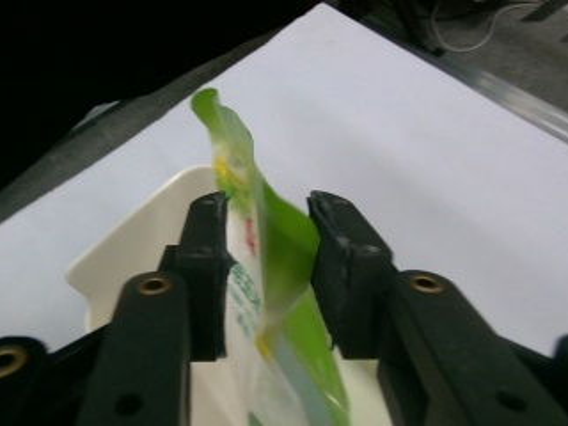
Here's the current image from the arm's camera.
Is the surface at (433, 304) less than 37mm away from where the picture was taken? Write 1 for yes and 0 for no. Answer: 0
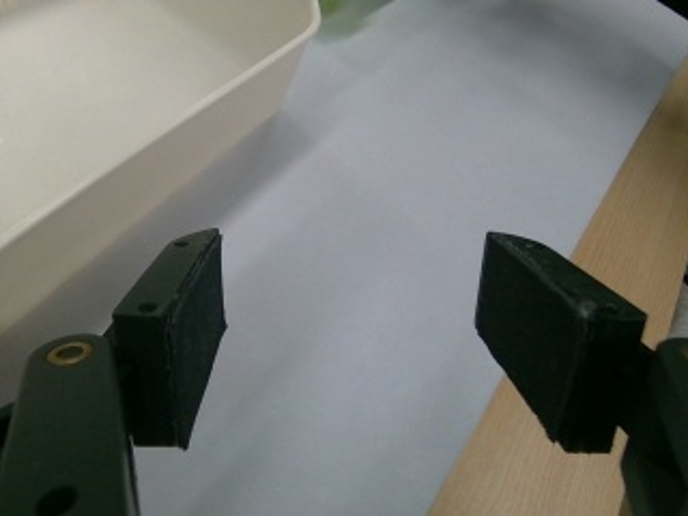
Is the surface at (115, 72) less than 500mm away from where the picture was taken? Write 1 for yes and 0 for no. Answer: 1
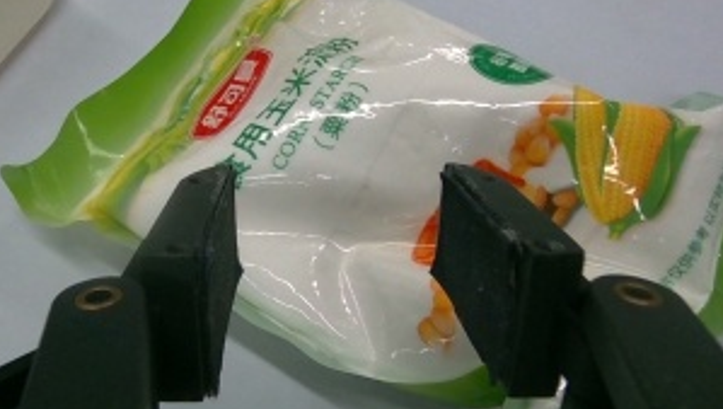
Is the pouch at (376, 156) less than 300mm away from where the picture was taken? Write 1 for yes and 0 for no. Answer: 1
